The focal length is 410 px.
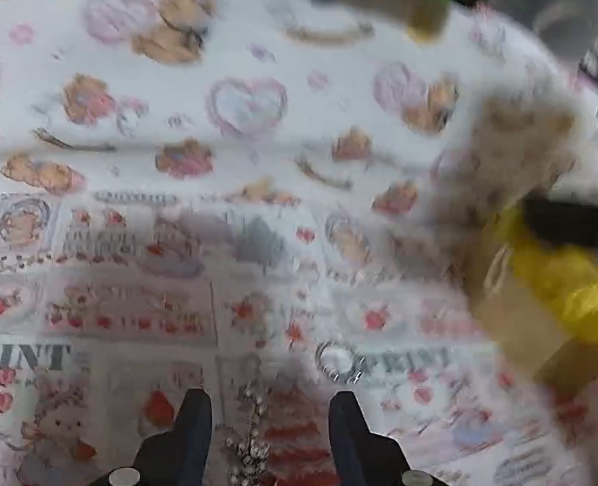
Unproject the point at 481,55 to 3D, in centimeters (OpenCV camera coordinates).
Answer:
(9.5, -9.9, 18.2)

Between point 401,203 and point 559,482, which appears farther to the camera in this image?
point 401,203

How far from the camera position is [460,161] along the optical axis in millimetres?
233

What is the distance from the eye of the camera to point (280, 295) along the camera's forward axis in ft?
0.611

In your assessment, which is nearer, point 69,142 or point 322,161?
point 69,142

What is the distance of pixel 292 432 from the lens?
141 millimetres

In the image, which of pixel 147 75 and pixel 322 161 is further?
pixel 322 161

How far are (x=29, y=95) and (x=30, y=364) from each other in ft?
0.375

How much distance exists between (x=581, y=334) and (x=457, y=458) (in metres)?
0.096

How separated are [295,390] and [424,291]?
0.335ft

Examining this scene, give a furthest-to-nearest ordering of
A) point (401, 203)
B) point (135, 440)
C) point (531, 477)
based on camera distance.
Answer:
point (401, 203)
point (531, 477)
point (135, 440)

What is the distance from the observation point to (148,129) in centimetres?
17.4

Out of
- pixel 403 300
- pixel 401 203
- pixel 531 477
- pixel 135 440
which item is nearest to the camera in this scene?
pixel 135 440

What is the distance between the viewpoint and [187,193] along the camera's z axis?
0.213 meters

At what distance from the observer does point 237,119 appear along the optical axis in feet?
0.598

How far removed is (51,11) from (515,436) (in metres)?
0.280

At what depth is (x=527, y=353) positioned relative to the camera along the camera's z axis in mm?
196

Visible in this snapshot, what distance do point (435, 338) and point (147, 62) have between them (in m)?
0.187

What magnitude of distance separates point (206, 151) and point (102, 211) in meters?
0.059

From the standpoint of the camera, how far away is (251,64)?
0.541 feet

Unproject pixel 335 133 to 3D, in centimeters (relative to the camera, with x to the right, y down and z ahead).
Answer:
(1.9, -5.5, 20.0)

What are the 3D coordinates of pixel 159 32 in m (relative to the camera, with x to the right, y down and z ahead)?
(-0.054, -0.087, 0.144)

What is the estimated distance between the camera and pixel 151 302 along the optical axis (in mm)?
160
